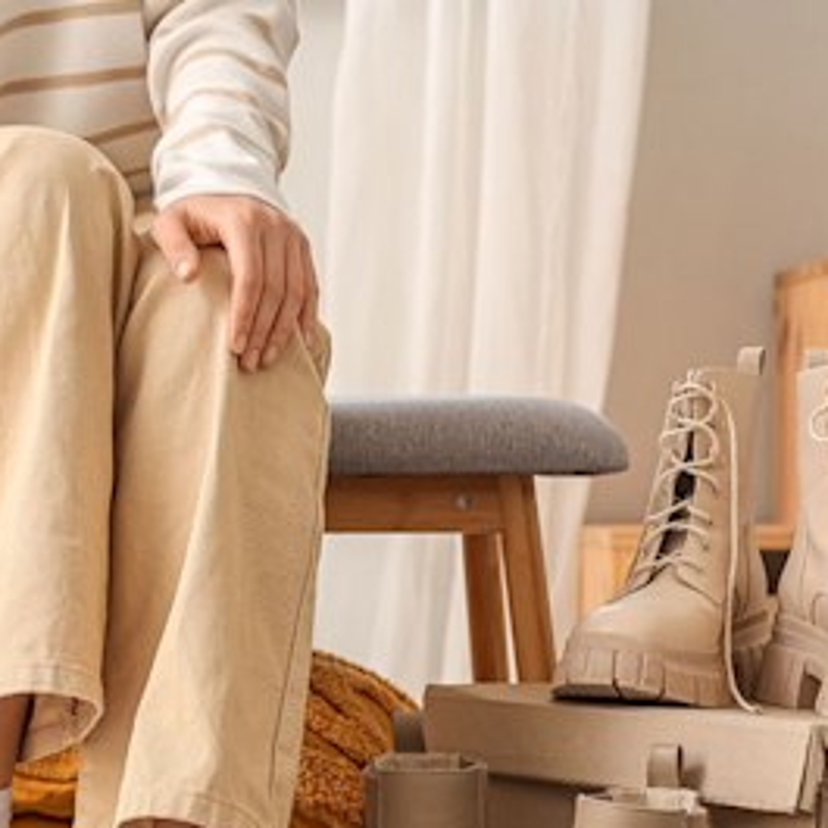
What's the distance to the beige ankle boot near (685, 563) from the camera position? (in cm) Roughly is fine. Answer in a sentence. In camera coordinates, the beige ankle boot near (685, 563) has a depth of 280 cm.
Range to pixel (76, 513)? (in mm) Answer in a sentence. From the lens, pixel (76, 513) is about 2611 mm away.
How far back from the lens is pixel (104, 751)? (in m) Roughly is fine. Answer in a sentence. Along the camera's viewing axis, pixel (104, 751) is 2.63 m out.
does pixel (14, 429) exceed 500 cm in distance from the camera No.
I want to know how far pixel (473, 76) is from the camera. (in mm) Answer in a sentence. Pixel (473, 76) sits 4393 mm from the camera.
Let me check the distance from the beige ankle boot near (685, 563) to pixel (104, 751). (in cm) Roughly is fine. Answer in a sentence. The beige ankle boot near (685, 563) and pixel (104, 751) sit about 48 cm from each other.
